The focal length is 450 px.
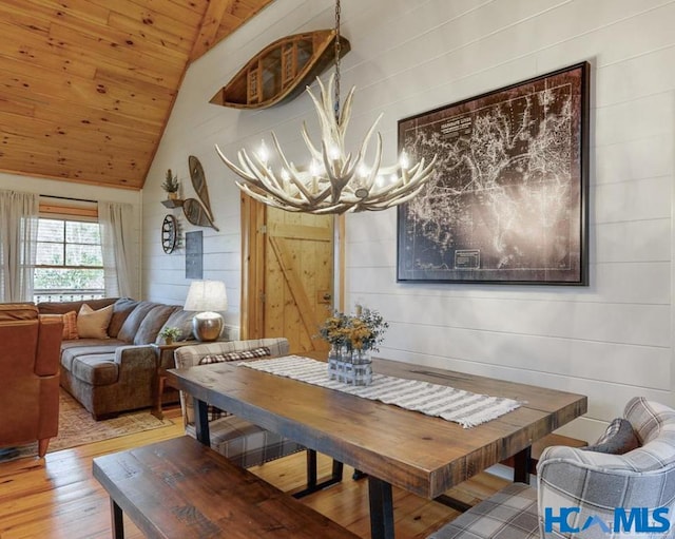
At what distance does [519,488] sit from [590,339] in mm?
852

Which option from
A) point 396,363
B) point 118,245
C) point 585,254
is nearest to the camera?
point 585,254

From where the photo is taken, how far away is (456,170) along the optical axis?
2.63 meters

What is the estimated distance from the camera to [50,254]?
5859 millimetres

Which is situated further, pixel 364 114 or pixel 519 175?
pixel 364 114

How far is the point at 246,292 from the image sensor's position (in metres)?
4.23

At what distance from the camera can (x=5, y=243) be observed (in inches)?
213

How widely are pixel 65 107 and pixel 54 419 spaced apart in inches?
147

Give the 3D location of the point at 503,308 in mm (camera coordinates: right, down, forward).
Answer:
(904, 212, 2439)

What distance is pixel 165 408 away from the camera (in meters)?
4.15

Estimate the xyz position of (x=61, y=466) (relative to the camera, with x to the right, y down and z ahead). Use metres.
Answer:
(-1.78, 1.27, 2.89)

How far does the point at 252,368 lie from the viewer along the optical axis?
2354 mm

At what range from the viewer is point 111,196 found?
20.8ft

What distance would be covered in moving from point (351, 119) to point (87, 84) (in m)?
3.49

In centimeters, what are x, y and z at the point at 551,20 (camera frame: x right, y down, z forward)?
(108, -126, 227)

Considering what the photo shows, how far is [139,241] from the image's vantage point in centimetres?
655

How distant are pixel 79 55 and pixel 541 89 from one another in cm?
469

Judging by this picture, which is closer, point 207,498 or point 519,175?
point 207,498

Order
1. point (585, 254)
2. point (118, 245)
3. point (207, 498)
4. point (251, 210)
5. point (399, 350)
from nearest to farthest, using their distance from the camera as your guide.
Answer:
point (207, 498)
point (585, 254)
point (399, 350)
point (251, 210)
point (118, 245)

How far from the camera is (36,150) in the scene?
543 centimetres

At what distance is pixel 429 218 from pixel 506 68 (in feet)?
3.02

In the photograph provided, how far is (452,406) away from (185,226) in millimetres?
4449
